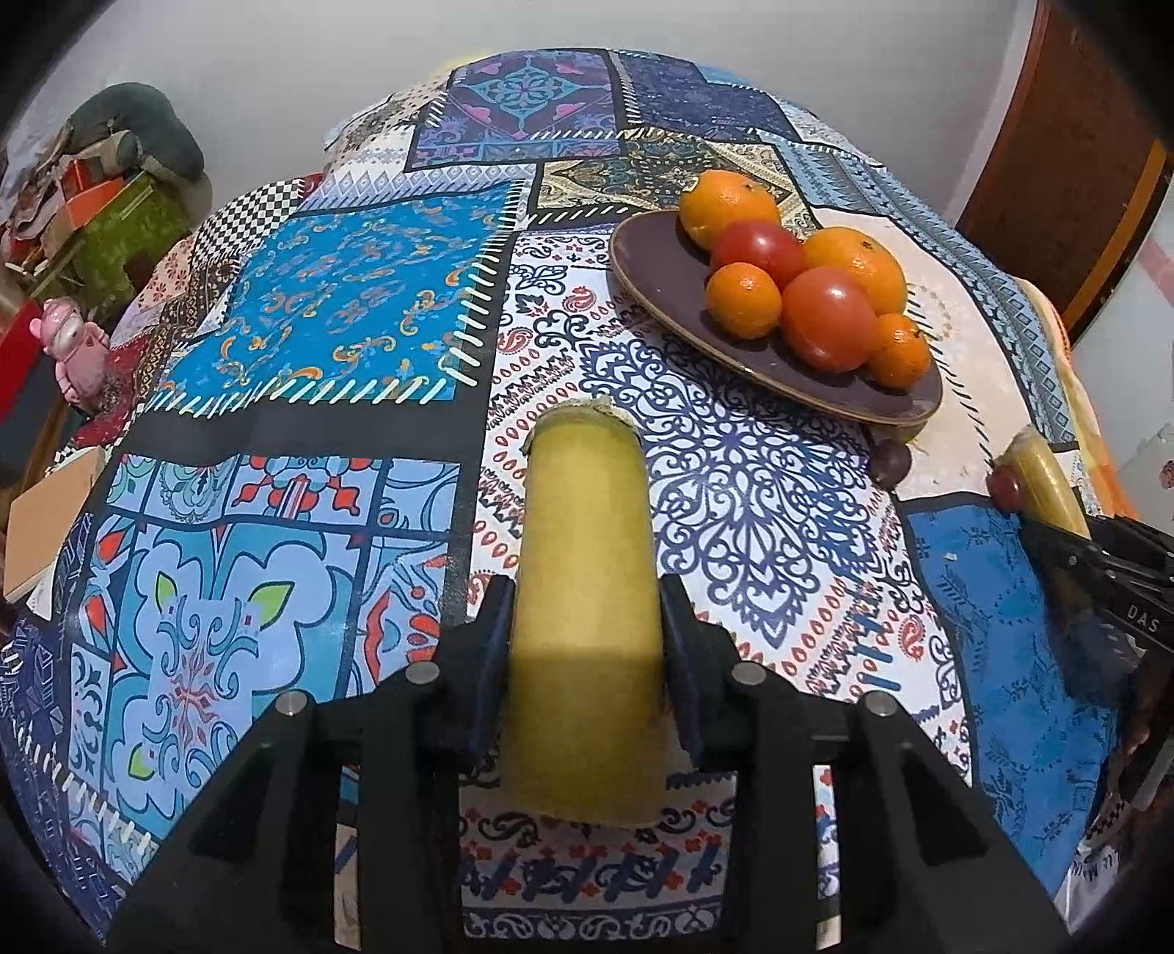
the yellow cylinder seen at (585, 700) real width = 3.4 centimeters.
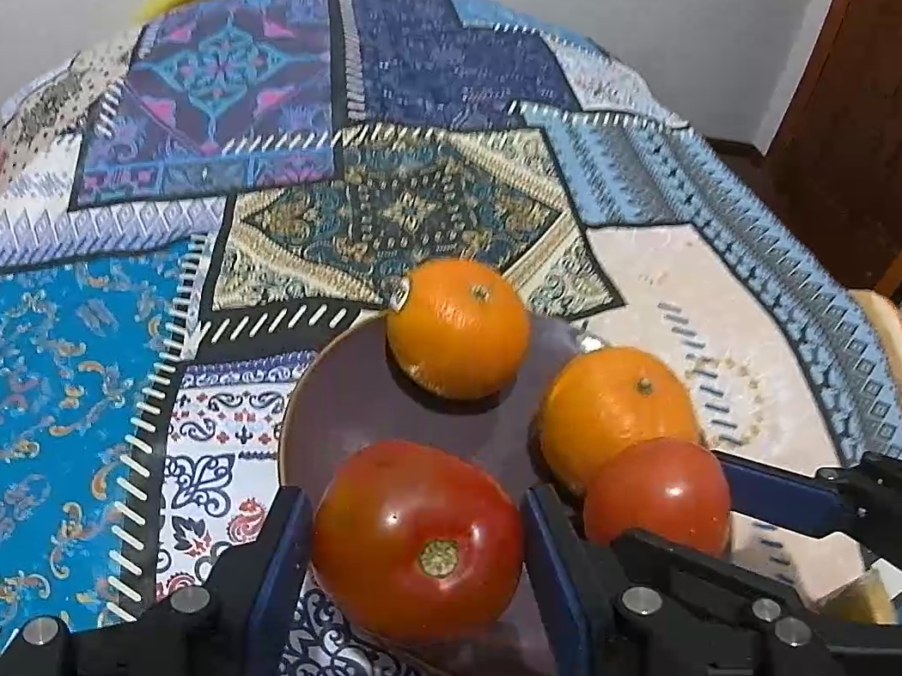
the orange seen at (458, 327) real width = 6.0 centimeters.
